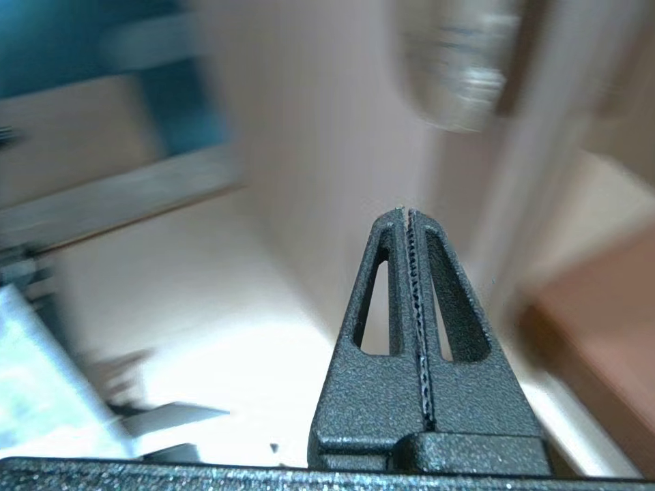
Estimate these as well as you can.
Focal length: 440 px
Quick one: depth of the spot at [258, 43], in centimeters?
In camera coordinates, the spot at [258, 43] has a depth of 66.4 cm.

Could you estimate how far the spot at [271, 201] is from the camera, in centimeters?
The distance between the lens and the spot at [271, 201] is 107.9 cm.

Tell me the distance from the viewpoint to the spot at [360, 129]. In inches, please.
In camera coordinates, the spot at [360, 129] has a depth of 18.9 in.

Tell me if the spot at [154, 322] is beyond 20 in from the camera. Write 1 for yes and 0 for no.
1

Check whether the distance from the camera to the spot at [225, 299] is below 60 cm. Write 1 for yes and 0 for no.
0

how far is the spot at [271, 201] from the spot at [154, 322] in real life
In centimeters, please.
The distance from the spot at [154, 322] to the spot at [271, 201] is 48.5 cm.

